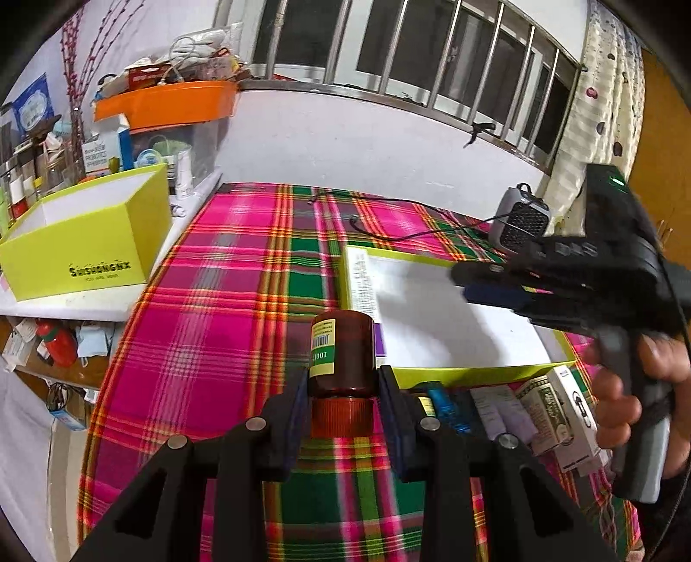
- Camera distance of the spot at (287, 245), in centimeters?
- 32 centimetres
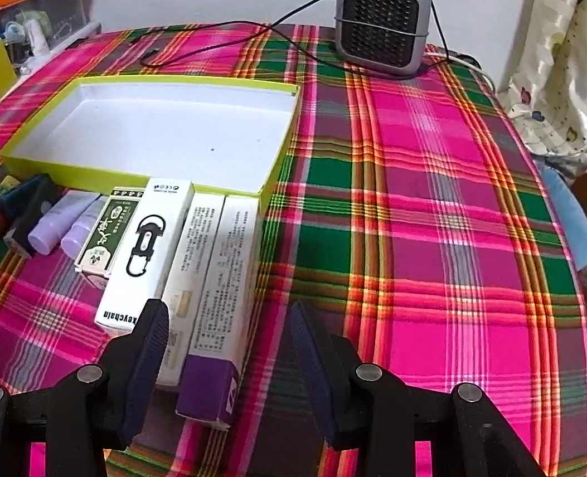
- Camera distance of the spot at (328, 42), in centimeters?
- 46 centimetres
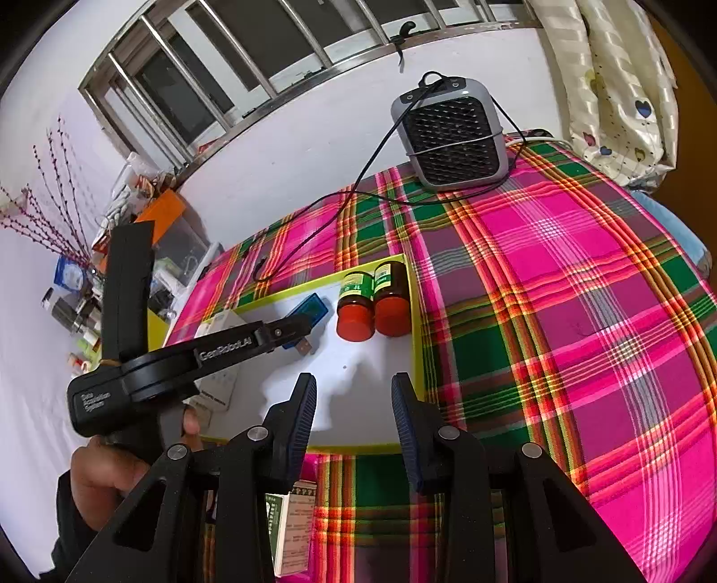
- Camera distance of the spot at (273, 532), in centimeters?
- 12 centimetres
